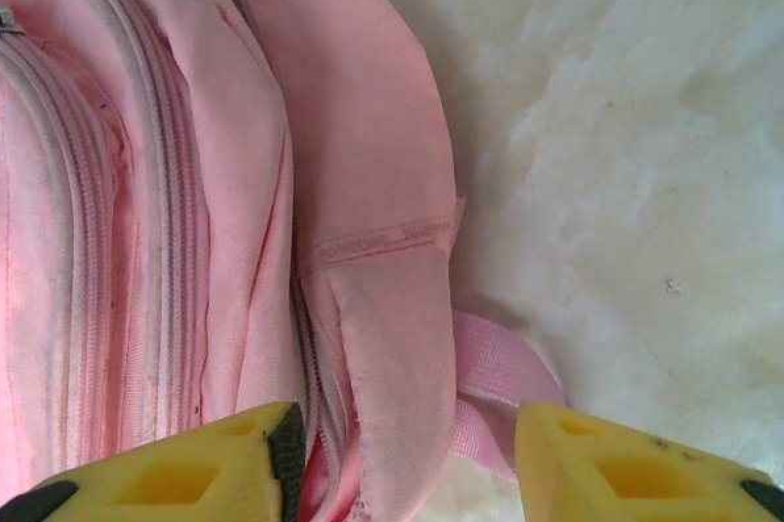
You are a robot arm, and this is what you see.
In the picture, would the pink strap near column 504, row 364 be moved right or left to get to the bag near column 183, row 174?

left

In the photo, compared with the pink strap near column 504, row 364, is the bag near column 183, row 174 down or up?

up

